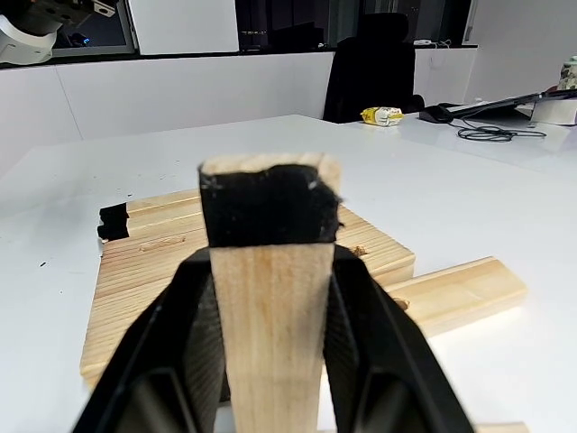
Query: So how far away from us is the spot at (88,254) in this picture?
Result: 26.4 cm
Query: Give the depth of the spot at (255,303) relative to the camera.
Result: 7.3 cm
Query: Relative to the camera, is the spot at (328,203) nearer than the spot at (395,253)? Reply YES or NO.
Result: YES
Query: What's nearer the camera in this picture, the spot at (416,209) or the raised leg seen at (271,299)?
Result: the raised leg seen at (271,299)
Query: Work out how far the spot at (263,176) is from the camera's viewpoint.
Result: 6.2 cm
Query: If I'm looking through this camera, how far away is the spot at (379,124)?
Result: 68.9 cm
